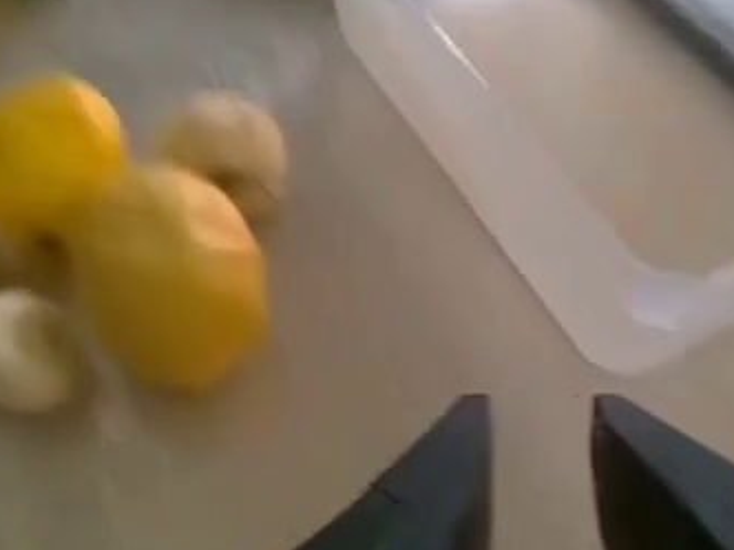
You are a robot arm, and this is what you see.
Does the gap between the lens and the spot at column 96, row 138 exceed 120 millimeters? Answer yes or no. Yes.
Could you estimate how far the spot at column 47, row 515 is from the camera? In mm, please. 221 millimeters.
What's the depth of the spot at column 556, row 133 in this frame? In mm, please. 330 millimeters.
